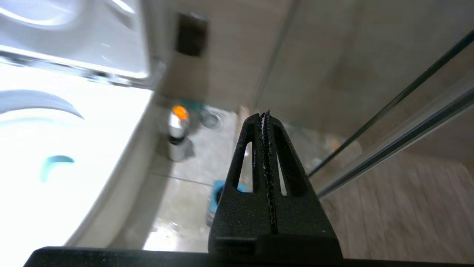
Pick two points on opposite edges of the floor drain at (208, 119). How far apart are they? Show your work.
Physical span: about 9.5 cm
Endpoints: (201, 116), (221, 125)
Span in the image = sqrt((221 - 201)^2 + (125 - 116)^2) = 22 px
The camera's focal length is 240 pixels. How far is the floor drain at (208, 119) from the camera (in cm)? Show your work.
Distance from the camera = focal length * physical span / span in the image = 240 * 9.5 / 22 = 103.6 cm
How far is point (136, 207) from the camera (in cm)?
78.7
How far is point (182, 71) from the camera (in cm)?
91.9
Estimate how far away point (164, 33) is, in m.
0.526
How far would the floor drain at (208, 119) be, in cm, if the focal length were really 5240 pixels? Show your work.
Distance from the camera = focal length * physical span / span in the image = 5240 * 9.5 / 22 = 2262.7 cm
